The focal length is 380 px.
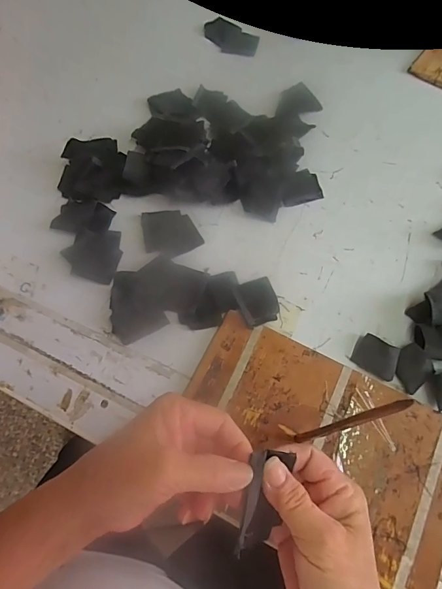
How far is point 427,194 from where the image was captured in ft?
1.642

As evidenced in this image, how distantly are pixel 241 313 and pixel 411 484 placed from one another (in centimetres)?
23.1

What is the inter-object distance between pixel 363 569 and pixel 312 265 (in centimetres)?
30.8

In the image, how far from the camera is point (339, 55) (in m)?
0.588

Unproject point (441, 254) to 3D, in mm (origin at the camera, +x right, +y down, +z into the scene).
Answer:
(267, -48, 463)

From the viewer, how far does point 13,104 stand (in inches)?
21.72

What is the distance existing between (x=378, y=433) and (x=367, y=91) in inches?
18.96

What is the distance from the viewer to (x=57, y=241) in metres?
0.459

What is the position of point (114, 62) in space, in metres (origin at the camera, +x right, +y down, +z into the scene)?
(-0.163, -0.357, 0.586)

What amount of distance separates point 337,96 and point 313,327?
1.183 ft

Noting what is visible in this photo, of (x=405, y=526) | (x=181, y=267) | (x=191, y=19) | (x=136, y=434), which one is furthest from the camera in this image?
(x=191, y=19)

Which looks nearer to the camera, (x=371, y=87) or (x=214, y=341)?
(x=214, y=341)

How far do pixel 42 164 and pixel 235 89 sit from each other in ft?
0.966

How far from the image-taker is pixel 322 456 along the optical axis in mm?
260

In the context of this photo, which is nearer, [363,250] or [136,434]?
[136,434]

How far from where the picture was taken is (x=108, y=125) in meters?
0.539

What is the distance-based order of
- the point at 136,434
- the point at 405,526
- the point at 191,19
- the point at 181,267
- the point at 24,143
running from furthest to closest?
the point at 191,19 → the point at 24,143 → the point at 181,267 → the point at 405,526 → the point at 136,434

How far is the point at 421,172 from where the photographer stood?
51.4cm

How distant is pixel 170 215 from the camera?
475 millimetres

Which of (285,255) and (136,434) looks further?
(285,255)

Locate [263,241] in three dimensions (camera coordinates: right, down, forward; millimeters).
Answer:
(52, -65, 467)

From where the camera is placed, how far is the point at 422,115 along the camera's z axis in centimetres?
55.3

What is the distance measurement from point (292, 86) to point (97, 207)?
34.1cm
